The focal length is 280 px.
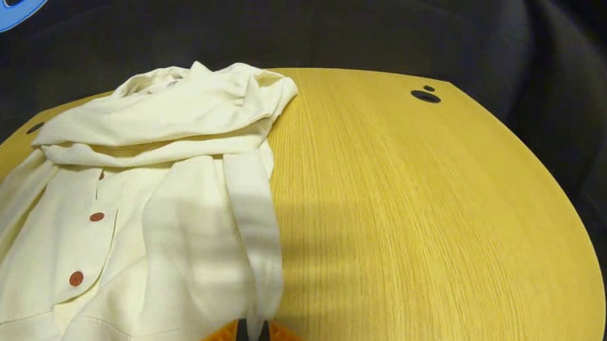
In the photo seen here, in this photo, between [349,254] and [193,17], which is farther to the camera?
[193,17]

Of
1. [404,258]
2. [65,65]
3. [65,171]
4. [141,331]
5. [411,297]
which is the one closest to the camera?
[141,331]

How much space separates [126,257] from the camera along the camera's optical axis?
0.498ft

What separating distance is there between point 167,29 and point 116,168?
1.237 ft

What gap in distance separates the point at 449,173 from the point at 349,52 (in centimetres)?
37.8

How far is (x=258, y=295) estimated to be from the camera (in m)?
0.138

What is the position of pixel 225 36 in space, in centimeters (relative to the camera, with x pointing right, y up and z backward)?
(-13.4, 31.0, -46.2)

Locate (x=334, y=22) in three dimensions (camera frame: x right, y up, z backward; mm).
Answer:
(77, 330, -452)

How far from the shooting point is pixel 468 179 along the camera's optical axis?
255 mm

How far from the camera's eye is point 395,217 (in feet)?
0.679

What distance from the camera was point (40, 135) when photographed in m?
0.236

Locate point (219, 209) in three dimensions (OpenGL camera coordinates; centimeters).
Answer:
(-6.1, -3.2, -18.9)

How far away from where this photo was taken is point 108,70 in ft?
1.528

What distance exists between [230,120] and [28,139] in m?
0.541

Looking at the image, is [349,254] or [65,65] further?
[65,65]

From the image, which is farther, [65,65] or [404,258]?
[65,65]

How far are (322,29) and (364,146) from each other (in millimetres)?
333

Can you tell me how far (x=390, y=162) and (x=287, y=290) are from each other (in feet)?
0.593

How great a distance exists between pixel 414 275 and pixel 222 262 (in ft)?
0.429

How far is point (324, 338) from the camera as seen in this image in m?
0.124

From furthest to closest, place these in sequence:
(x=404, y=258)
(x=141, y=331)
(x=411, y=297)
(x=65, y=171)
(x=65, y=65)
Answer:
(x=65, y=65)
(x=65, y=171)
(x=404, y=258)
(x=411, y=297)
(x=141, y=331)

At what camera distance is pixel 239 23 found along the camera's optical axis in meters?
0.441

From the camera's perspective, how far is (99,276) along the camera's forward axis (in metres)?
0.139
